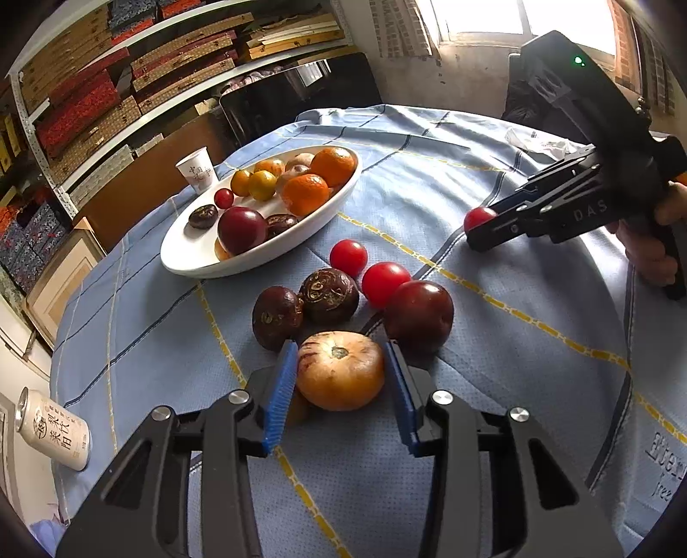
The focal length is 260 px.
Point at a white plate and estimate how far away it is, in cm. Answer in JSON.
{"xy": [187, 253], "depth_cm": 27.5}
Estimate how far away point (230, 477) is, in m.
0.04
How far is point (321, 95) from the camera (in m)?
1.20
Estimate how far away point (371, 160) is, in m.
0.34
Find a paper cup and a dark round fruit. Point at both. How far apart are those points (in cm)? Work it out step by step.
Paper cup: pixel (196, 167), depth ≈ 42.4 cm
Dark round fruit: pixel (278, 310), depth ≈ 16.1 cm
Offset across the image ≈ 34.0 cm
Depth offset = 42.4 - 16.1 = 26.3 cm
Distance = √(offset across the image² + depth offset²) = √(34.0² + 26.3²) = 43.0 cm
